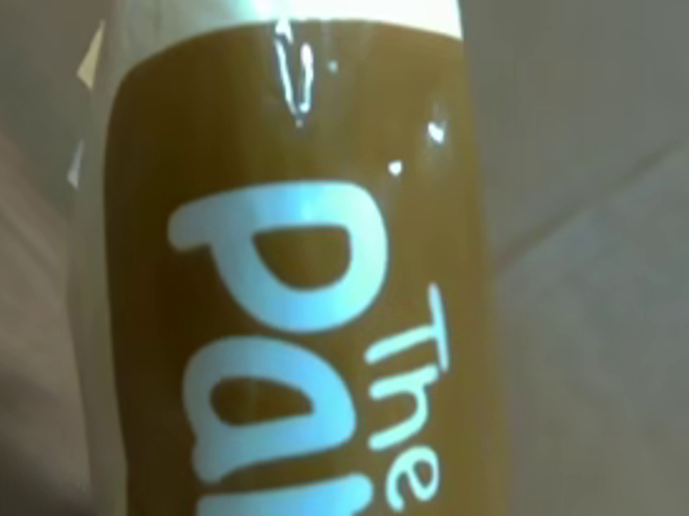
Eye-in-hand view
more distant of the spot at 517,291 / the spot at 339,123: The spot at 517,291
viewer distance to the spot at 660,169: 9.7 inches
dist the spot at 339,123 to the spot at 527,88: 8.3 inches
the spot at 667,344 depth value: 10.0 inches
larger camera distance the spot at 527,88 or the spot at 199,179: The spot at 527,88
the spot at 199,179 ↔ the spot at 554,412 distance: 9.3 inches
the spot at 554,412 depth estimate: 10.8 inches
